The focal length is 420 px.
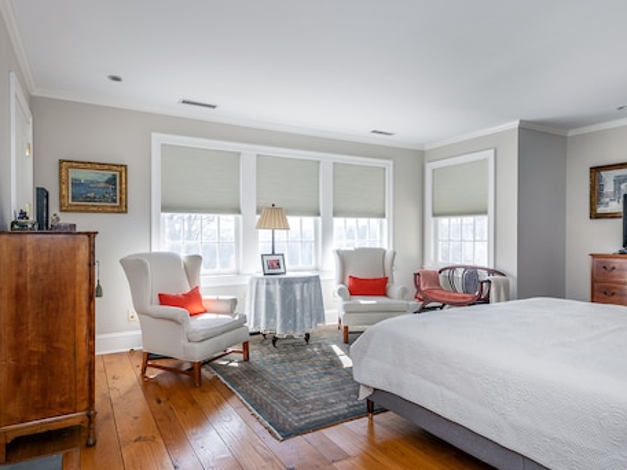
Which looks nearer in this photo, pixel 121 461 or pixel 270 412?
pixel 121 461

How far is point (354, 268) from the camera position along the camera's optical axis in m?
5.15

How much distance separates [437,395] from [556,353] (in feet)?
1.82

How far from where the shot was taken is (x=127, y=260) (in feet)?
11.0

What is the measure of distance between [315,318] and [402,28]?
9.06ft

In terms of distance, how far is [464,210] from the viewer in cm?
579

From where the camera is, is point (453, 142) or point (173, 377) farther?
point (453, 142)

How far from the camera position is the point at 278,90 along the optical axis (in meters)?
3.97

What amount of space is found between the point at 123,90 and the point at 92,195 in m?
1.05

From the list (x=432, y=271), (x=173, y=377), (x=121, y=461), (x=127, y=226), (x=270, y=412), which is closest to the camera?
(x=121, y=461)

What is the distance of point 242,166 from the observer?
16.1ft

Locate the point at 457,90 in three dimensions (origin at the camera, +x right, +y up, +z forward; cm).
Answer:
(132, 133, 406)

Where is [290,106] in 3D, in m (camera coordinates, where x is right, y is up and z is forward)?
(-0.25, 1.33, 4.47)

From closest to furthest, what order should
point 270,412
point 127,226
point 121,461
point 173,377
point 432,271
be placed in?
1. point 121,461
2. point 270,412
3. point 173,377
4. point 127,226
5. point 432,271

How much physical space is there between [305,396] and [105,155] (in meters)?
3.02

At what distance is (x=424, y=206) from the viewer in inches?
250

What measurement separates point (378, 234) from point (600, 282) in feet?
8.50

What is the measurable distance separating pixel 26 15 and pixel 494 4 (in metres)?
2.86

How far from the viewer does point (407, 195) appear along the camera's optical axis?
6.22 meters

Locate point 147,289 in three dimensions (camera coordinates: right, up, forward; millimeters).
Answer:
(-1333, -439, 3315)

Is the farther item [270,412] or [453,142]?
[453,142]

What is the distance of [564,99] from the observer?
4.36 meters

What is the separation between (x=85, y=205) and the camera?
13.1 feet
